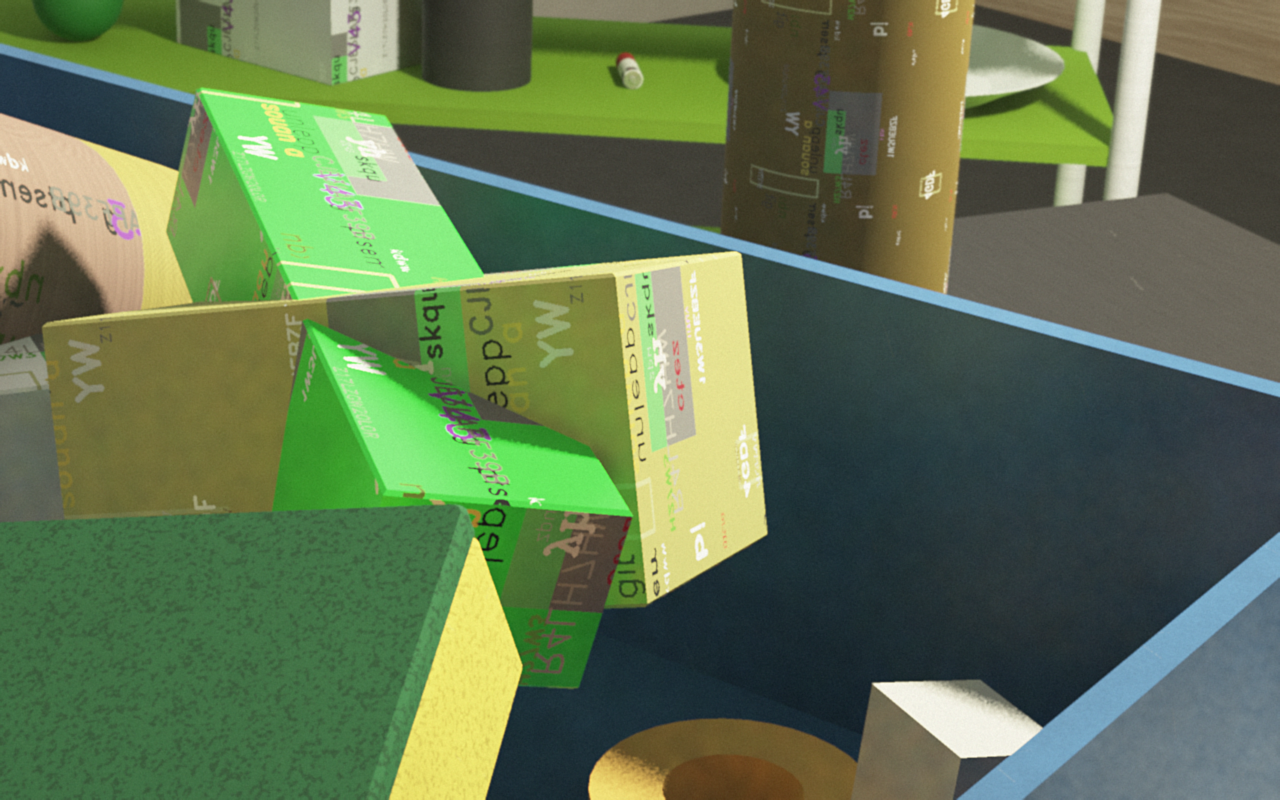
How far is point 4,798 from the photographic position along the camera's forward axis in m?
0.356

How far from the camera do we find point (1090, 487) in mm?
542

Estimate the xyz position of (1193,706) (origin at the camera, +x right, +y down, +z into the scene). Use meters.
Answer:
(0.094, 0.052, 0.407)

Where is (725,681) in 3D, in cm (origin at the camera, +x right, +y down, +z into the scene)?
(2.2, 7.3, 62.4)

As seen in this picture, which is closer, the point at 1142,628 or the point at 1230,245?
the point at 1142,628

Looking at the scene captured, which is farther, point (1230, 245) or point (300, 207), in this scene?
point (1230, 245)

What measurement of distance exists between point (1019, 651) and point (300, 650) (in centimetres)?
24.5

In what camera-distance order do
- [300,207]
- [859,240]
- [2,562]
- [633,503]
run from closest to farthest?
[2,562] → [633,503] → [300,207] → [859,240]

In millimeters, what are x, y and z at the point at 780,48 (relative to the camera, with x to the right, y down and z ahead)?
(43, -108, 741)

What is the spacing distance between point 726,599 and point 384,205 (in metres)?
0.142

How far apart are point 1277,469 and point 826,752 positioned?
0.122 metres

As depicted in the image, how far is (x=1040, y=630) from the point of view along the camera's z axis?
561 millimetres

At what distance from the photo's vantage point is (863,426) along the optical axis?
57.4 centimetres

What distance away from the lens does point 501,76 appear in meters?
1.701

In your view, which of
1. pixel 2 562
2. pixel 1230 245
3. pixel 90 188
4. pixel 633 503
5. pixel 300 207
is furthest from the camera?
pixel 1230 245

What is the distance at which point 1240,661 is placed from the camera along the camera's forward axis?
1.382 feet

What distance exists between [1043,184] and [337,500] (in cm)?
296.5

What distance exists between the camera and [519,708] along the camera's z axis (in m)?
0.607

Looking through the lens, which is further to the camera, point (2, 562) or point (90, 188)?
point (90, 188)

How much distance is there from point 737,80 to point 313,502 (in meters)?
0.337

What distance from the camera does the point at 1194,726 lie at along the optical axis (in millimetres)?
410

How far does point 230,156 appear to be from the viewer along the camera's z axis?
548 mm

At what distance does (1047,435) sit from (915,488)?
0.040 m
